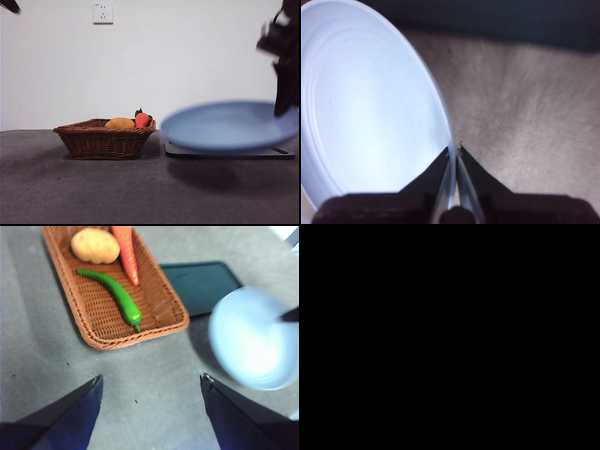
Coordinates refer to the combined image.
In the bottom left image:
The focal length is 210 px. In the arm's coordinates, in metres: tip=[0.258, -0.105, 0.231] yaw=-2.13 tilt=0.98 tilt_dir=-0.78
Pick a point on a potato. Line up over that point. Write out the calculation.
Potato: at (95, 245)
Going straight down, the gripper lands at: (105, 443)
Gap right in the picture ≈ -0.065 m
Gap up in the picture ≈ 0.324 m
Picture right, in the arm's axes = (cos(yaw), sin(yaw)) = (cos(-2.13), sin(-2.13)) = (-0.531, -0.848)
Picture up, in the arm's axes = (-sin(yaw), cos(yaw)) = (0.848, -0.531)
Move = gap right × picture right + gap up × picture up = -0.065 × (-0.531, -0.848) + 0.324 × (0.848, -0.531) = (0.309, -0.117) m
Target = tip + move = (0.258, -0.105) + (0.309, -0.117) = (0.567, -0.222) m
Length of the move = √(0.309² + (-0.117)²) = 0.330 m
Lined up already (within 0.02 m)? 0.330 ≥ 0.02, so no
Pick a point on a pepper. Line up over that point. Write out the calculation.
Pepper: at (114, 291)
Going straight down, the gripper lands at: (105, 443)
Gap right in the picture ≈ -0.017 m, ignoring height (the point only appears right of the landing spot because of the viewpoint)
Gap up in the picture ≈ 0.248 m
Picture right, in the arm's axes = (cos(yaw), sin(yaw)) = (cos(-2.13), sin(-2.13)) = (-0.531, -0.848)
Picture up, in the arm's axes = (-sin(yaw), cos(yaw)) = (0.848, -0.531)
Move = gap right × picture right + gap up × picture up = -0.017 × (-0.531, -0.848) + 0.248 × (0.848, -0.531) = (0.219, -0.117) m
Target = tip + move = (0.258, -0.105) + (0.219, -0.117) = (0.477, -0.222) m
Length of the move = √(0.219² + (-0.117)²) = 0.248 m
Lined up already (within 0.02 m)? 0.248 ≥ 0.02, so no
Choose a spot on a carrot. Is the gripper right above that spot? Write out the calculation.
Carrot: at (127, 254)
Going straight down, the gripper lands at: (105, 443)
Gap right in the picture ≈ -0.003 m
Gap up in the picture ≈ 0.342 m
Picture right, in the arm's axes = (cos(yaw), sin(yaw)) = (cos(-2.13), sin(-2.13)) = (-0.531, -0.848)
Picture up, in the arm's axes = (-sin(yaw), cos(yaw)) = (0.848, -0.531)
Move = gap right × picture right + gap up × picture up = -0.003 × (-0.531, -0.848) + 0.342 × (0.848, -0.531) = (0.292, -0.179) m
Target = tip + move = (0.258, -0.105) + (0.292, -0.179) = (0.550, -0.284) m
Length of the move = √(0.292² + (-0.179)²) = 0.342 m
Lined up (within 0.02 m)? 0.342 ≥ 0.02, so no
